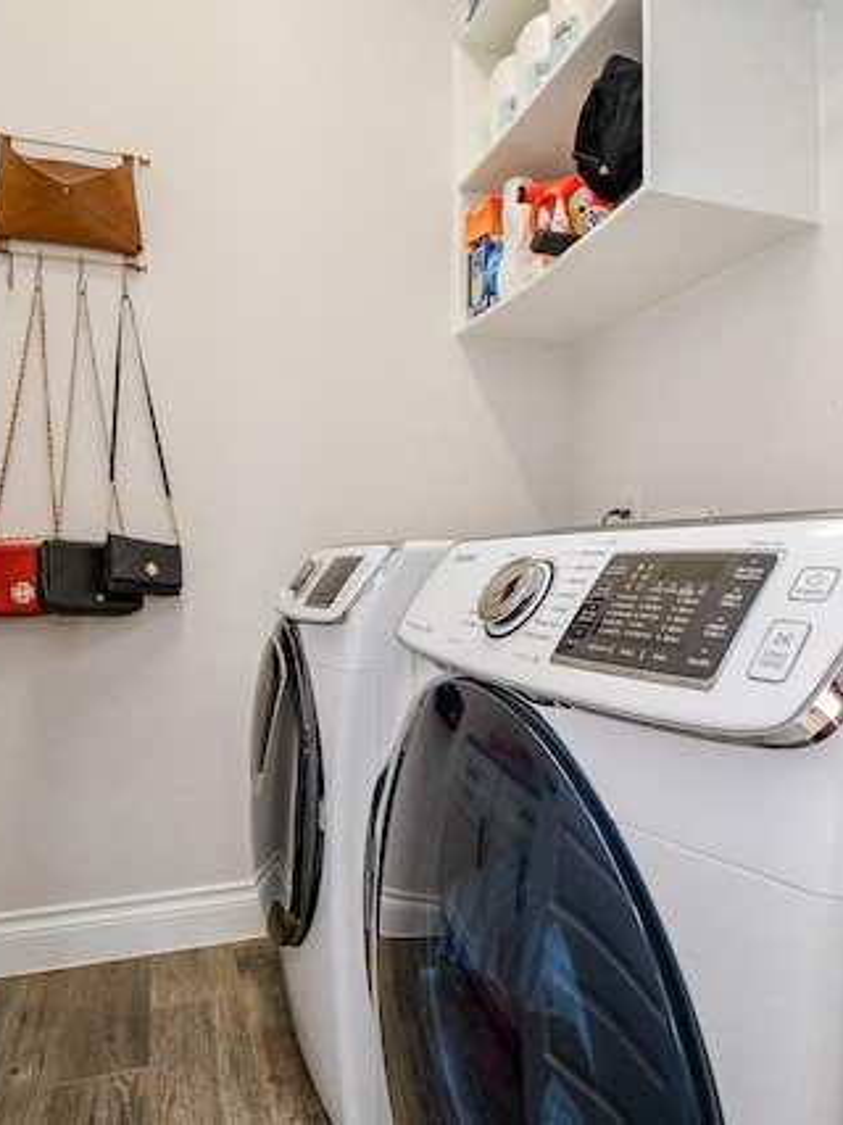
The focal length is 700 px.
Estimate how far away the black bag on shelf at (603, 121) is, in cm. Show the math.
Edge pixels: (611, 55), (611, 207)
Actual size ≈ 26.6 cm
Apparent size = 207 - 55 = 152 px
Distance from the camera = focal length * actual size / apparent size = 700 * 26.6 / 152 = 122.5 cm
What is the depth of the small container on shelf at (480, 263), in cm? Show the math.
Edge pixels: (483, 197), (485, 309)
Actual size ≈ 28.2 cm
Apparent size = sqrt((485 - 483)^2 + (309 - 197)^2) = 112 px
Distance from the camera = focal length * actual size / apparent size = 700 * 28.2 / 112 = 176.2 cm
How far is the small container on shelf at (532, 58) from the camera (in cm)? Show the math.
Edge pixels: (546, 11), (519, 104)
Actual size ≈ 21.0 cm
Apparent size = sqrt((546 - 519)^2 + (104 - 11)^2) = 97 px
Distance from the camera = focal length * actual size / apparent size = 700 * 21.0 / 97 = 151.5 cm
